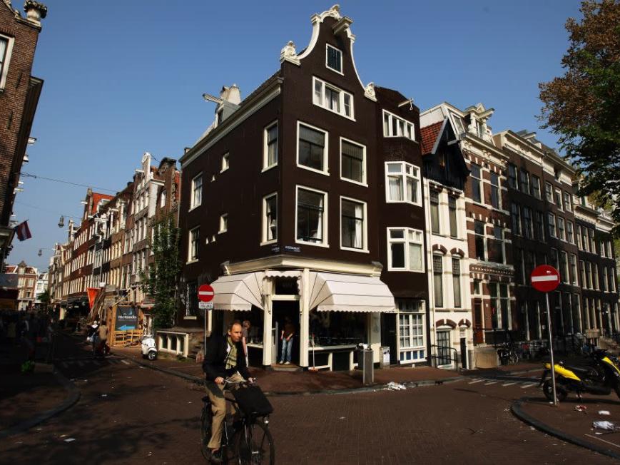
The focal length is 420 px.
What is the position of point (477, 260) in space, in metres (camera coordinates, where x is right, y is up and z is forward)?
(10.29, -1.72, 25.45)

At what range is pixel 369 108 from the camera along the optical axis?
21.6m

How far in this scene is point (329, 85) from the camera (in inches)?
788

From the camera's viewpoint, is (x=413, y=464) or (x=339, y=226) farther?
(x=339, y=226)

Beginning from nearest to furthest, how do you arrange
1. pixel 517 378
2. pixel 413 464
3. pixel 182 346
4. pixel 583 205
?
pixel 413 464
pixel 517 378
pixel 182 346
pixel 583 205

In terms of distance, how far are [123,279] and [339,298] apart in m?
31.8

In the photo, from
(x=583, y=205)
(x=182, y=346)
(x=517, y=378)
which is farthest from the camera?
(x=583, y=205)

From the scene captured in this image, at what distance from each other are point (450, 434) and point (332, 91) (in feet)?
53.6

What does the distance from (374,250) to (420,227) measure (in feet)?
10.4

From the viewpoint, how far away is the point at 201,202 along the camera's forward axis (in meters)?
25.4

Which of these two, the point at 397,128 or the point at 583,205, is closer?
the point at 397,128

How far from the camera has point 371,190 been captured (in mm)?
20576

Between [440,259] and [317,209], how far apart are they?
8709 millimetres

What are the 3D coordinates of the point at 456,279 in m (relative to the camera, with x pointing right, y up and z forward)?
(8.48, -2.73, 23.92)

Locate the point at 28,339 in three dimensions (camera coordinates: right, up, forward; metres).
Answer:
(-11.66, -4.44, 17.37)

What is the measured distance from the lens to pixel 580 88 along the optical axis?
17.9 metres

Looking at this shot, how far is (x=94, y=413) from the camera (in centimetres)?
982

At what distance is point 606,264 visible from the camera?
139 ft

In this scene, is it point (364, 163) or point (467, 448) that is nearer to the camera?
point (467, 448)

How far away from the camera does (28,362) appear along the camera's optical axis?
15360 mm

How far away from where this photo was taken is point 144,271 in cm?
3409

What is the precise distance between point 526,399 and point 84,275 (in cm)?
5812

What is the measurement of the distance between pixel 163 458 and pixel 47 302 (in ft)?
290
